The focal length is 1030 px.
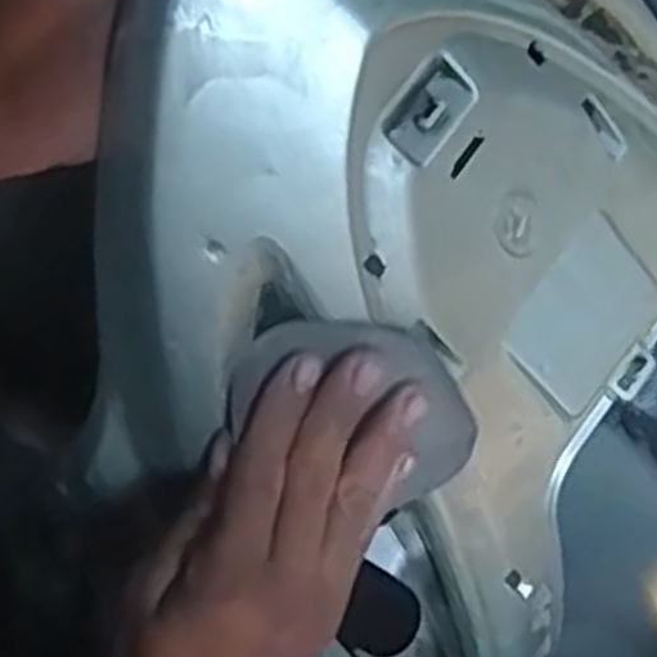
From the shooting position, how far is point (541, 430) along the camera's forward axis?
43.5cm

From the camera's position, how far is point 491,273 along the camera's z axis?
0.379 meters

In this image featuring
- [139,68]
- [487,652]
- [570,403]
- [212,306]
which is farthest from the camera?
[487,652]

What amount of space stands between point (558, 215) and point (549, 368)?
64 mm

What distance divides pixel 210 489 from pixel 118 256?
3.41 inches

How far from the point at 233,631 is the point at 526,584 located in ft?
0.611

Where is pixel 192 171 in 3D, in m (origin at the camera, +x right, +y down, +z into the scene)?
(-0.042, -0.049, 0.321)

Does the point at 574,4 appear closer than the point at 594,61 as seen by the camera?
No

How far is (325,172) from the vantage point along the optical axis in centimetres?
32.6

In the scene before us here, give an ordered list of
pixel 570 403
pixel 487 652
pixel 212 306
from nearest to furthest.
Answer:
pixel 212 306 → pixel 570 403 → pixel 487 652

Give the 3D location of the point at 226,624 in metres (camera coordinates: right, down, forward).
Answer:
(-0.032, 0.096, 0.349)

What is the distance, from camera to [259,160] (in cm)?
32.0

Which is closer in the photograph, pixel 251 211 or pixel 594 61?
pixel 251 211

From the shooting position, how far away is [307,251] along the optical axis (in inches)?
13.38

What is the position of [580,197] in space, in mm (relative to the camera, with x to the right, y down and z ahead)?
(98, -51, 391)

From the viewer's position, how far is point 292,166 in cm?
32.3

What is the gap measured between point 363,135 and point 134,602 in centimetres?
17.5

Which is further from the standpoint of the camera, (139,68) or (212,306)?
(212,306)

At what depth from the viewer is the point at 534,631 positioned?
51.5 cm

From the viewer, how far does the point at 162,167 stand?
321 mm

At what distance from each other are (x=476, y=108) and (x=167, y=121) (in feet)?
0.344

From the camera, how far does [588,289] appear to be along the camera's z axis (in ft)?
1.337

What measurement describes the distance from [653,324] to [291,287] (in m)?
0.198
